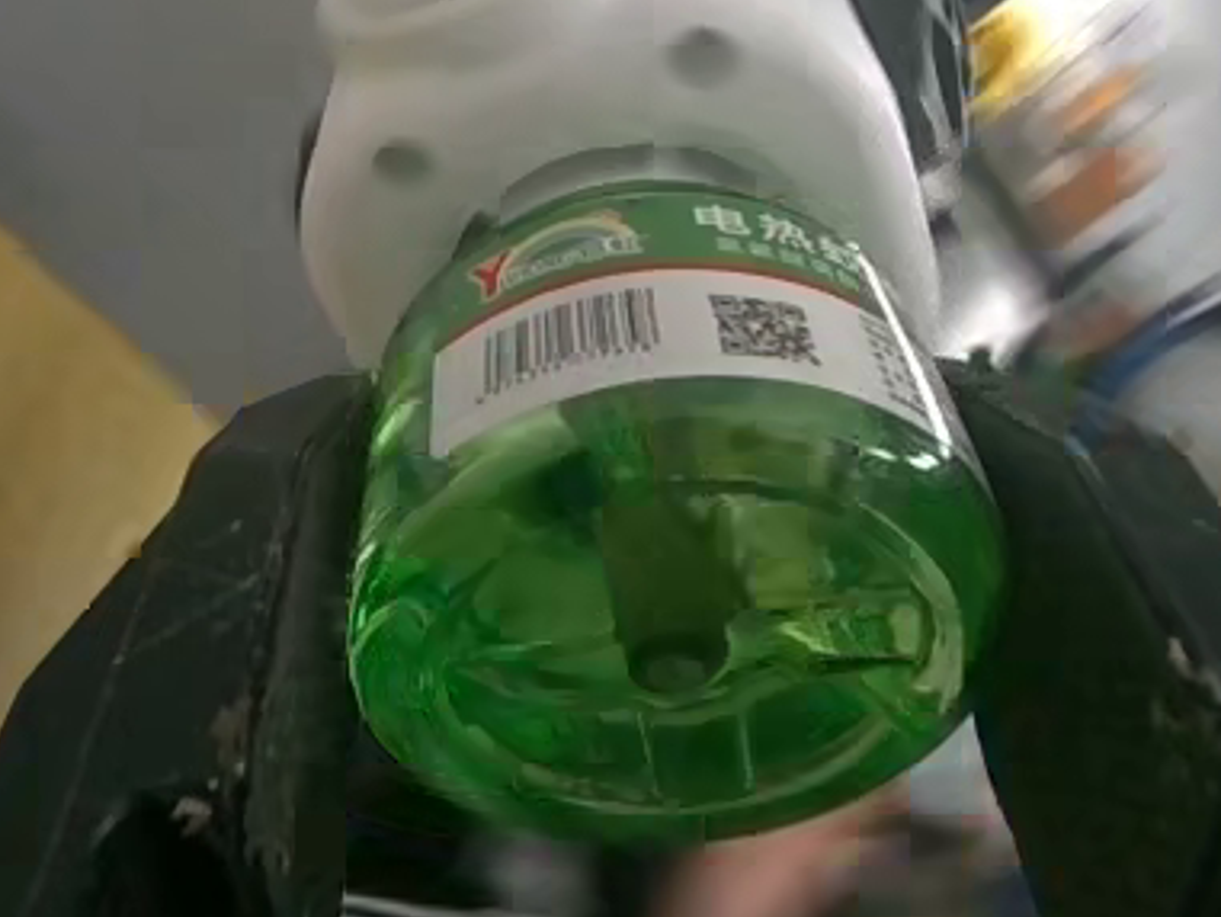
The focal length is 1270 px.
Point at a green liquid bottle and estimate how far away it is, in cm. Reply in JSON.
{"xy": [674, 581], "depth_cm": 7.2}
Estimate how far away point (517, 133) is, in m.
0.102
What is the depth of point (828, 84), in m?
0.102
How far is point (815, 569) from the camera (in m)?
0.073
